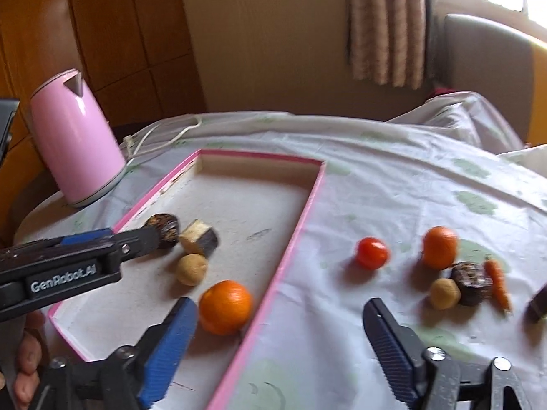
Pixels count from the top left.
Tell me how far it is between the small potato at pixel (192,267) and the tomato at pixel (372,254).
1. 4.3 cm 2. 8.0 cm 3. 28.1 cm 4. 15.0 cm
4.
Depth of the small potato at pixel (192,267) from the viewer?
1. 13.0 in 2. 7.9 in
2.
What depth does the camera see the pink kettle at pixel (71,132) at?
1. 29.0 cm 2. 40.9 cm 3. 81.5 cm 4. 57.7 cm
1.
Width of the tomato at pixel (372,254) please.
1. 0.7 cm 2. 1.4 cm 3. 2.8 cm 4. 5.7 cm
3.
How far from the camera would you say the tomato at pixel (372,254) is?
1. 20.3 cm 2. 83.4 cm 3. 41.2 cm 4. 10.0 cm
1.
